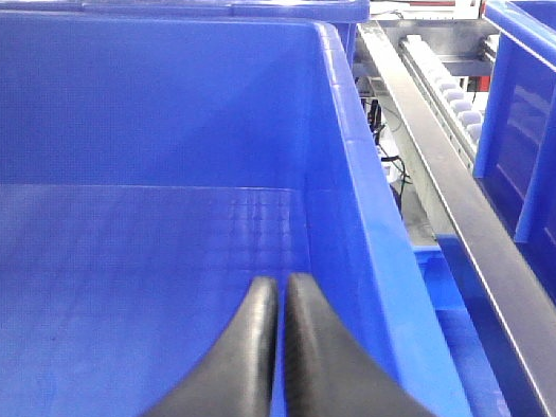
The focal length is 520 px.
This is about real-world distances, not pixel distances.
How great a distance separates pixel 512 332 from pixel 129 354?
0.771 ft

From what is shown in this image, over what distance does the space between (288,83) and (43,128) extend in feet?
0.699

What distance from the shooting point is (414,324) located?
0.152 meters

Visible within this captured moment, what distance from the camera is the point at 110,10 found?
408 mm

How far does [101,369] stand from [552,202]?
32.7cm

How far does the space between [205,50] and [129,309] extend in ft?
0.677

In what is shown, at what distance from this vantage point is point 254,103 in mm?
438

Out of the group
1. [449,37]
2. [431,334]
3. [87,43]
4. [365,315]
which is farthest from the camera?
[449,37]

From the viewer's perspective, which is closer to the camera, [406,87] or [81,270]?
[81,270]

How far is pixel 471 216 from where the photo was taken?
42.1cm

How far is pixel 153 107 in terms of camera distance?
1.444ft

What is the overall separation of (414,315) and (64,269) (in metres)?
0.315

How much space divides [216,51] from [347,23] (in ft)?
0.367

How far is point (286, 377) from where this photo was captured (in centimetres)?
11.1

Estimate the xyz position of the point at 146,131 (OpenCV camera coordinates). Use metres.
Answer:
(-0.114, -0.067, 0.453)

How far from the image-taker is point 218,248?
42.0 centimetres

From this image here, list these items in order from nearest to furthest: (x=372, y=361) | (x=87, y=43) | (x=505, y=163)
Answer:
1. (x=372, y=361)
2. (x=87, y=43)
3. (x=505, y=163)

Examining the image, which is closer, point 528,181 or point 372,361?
point 372,361

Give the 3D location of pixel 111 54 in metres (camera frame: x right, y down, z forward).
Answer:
(-0.132, -0.123, 0.414)

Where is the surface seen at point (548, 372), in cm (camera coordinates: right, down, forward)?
(15.0, 9.1, 29.7)

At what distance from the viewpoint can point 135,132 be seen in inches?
17.85

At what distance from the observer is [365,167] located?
22.8 cm

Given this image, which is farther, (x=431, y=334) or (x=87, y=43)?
(x=87, y=43)
